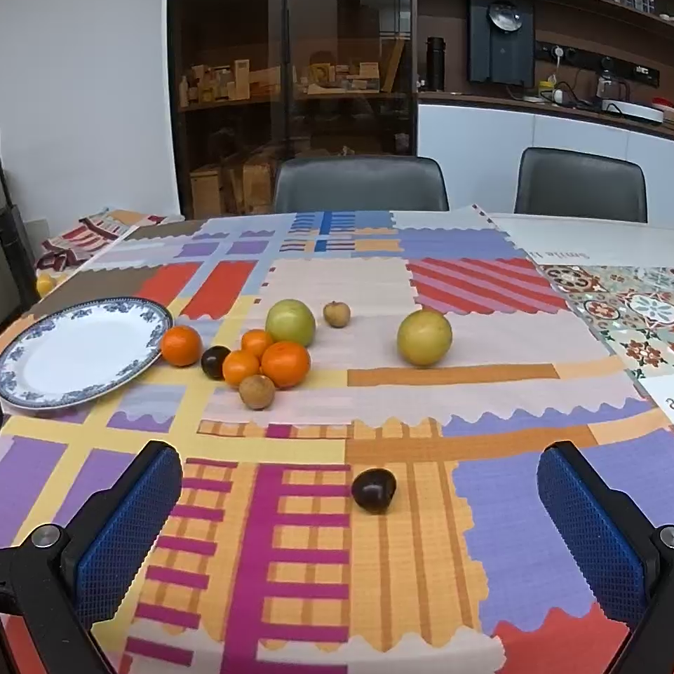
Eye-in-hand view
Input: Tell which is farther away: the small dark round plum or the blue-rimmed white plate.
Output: the blue-rimmed white plate
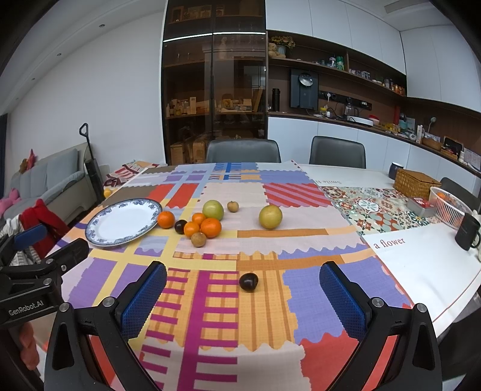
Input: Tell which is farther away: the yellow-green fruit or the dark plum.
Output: the yellow-green fruit
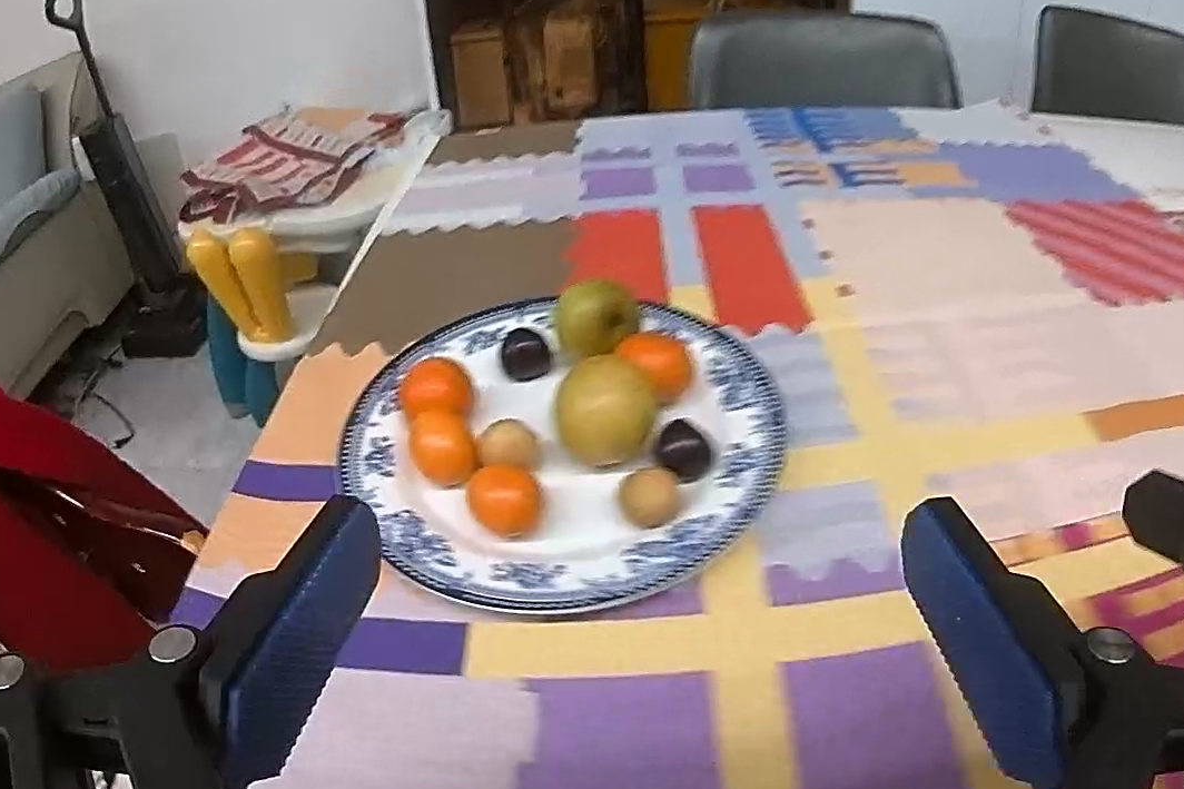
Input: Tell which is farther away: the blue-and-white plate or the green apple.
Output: the green apple
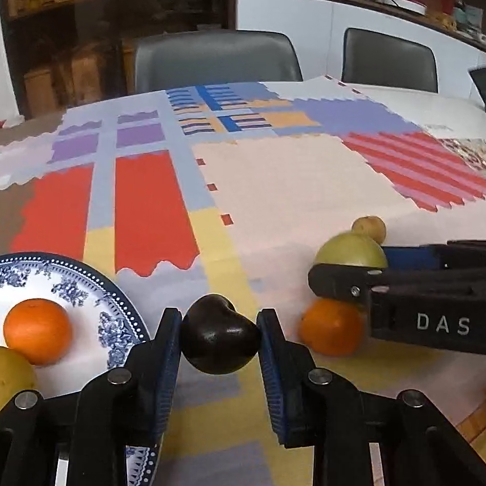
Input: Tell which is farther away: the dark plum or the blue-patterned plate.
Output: the blue-patterned plate
